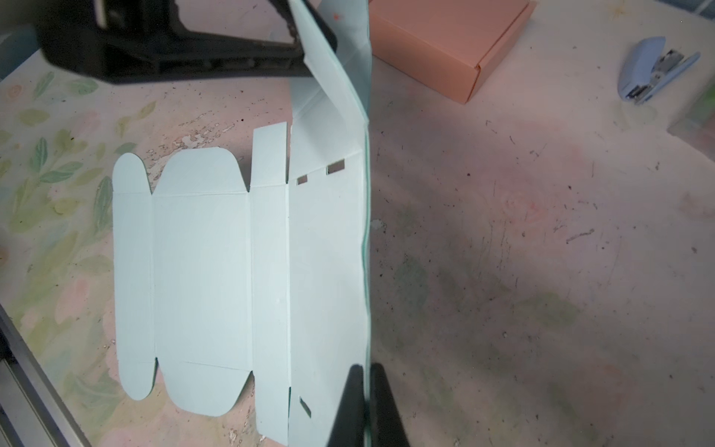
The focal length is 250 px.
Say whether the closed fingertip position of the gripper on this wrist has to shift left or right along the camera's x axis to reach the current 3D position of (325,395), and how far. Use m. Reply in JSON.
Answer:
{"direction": "left", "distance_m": 0.019}

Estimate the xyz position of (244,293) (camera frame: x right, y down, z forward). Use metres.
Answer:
(-0.092, 0.043, 0.194)

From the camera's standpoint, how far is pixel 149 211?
8.43 inches

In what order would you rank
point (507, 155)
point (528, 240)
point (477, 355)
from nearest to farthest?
point (477, 355), point (528, 240), point (507, 155)

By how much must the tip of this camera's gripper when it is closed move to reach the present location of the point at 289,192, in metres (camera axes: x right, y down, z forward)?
(-0.051, -0.078, 0.083)

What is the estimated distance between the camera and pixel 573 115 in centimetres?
26.7

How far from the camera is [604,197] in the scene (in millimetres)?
241

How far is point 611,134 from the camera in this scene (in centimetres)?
25.8

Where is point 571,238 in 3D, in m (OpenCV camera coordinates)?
(0.193, 0.004, 0.234)

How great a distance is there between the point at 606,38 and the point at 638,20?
1.71 inches

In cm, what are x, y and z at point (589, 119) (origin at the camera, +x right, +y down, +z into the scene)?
(23.7, -11.3, 26.4)

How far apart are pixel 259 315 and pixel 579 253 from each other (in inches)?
11.06

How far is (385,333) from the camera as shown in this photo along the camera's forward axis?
226 millimetres

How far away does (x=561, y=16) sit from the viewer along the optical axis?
0.996 feet

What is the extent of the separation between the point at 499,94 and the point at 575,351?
0.817 feet

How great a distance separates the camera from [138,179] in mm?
218

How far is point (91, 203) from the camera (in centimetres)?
29.3

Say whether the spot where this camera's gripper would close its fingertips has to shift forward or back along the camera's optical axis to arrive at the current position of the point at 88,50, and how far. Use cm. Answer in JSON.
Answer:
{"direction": "back", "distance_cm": 2.0}

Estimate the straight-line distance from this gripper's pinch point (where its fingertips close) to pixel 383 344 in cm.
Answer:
13.8

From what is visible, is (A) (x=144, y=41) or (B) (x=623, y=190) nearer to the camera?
(A) (x=144, y=41)

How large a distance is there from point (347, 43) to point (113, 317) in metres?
0.324

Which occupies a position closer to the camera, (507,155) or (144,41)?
(144,41)

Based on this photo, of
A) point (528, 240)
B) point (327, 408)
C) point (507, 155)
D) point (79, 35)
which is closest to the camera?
point (79, 35)

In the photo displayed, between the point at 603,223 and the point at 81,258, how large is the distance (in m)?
0.535

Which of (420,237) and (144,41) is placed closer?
(144,41)

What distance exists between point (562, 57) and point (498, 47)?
0.341 ft

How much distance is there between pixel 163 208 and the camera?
21.2 centimetres
